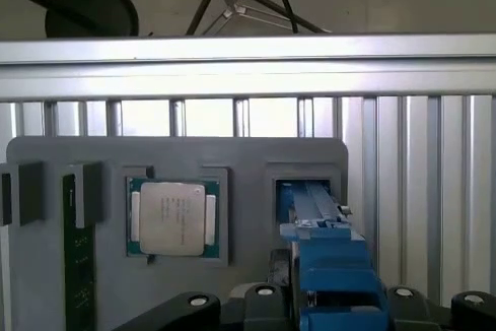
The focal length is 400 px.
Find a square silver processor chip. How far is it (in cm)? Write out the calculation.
Pixel: (172, 207)
Edges: (172, 183), (172, 254)
Apparent span = 254 - 183 = 71 px
Physical span ≈ 4.1 cm
Distance = focal length · physical span / apparent span = 400 · 4.1 / 71 = 23.1 cm
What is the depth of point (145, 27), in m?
1.03
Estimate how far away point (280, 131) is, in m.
0.24
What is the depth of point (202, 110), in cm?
24.4
